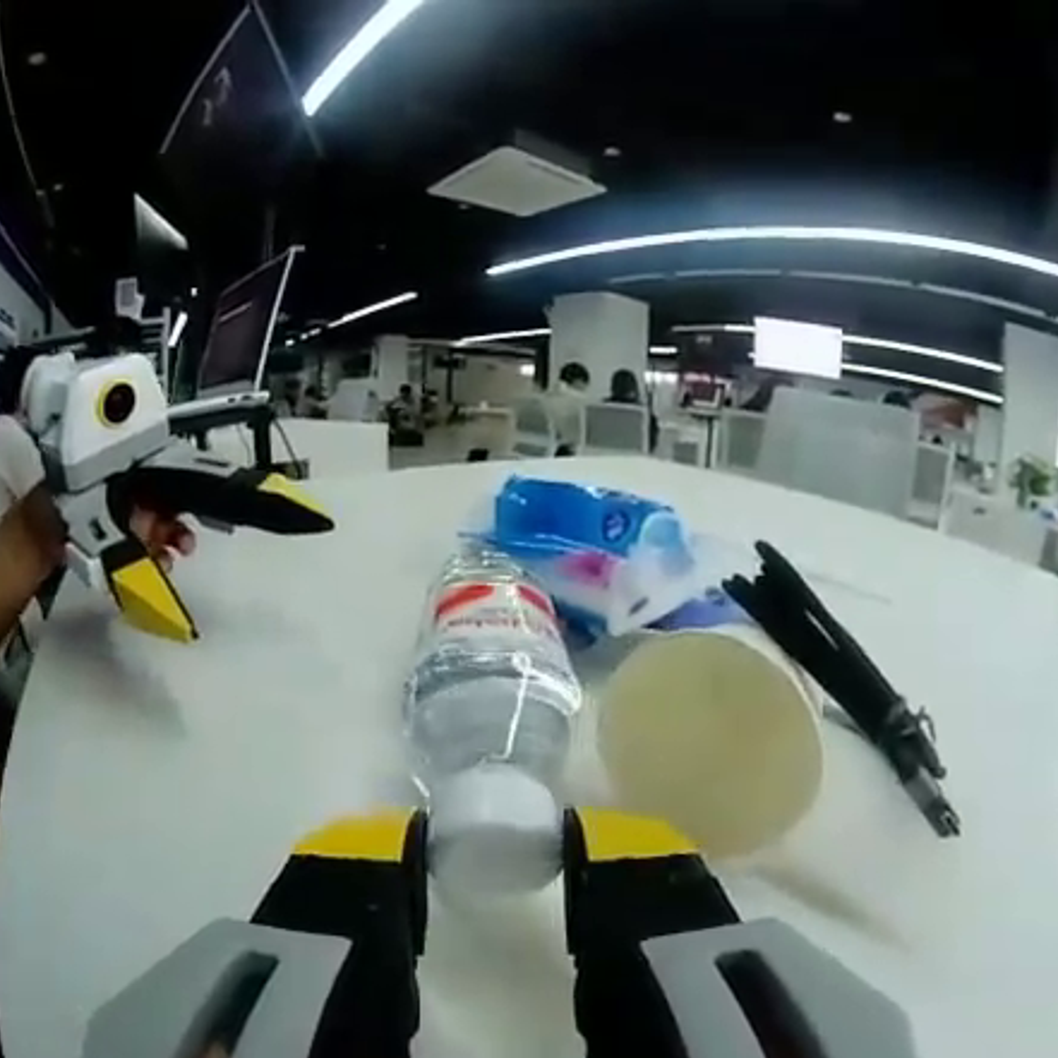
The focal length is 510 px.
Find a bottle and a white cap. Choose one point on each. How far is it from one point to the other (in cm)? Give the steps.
Bottle: pixel (495, 694), depth ≈ 14.4 cm
White cap: pixel (495, 821), depth ≈ 10.6 cm
Gap across the image ≈ 2.2 cm
Depth gap = 14.4 - 10.6 = 3.8 cm
Straight-line distance = √(gap across the image² + depth gap²) = √(2.2² + 3.8²) = 4.4 cm
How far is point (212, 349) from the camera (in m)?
0.846
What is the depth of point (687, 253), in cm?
386.8
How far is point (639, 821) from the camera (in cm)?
9.8
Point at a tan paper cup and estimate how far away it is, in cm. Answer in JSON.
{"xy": [708, 713], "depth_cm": 13.3}
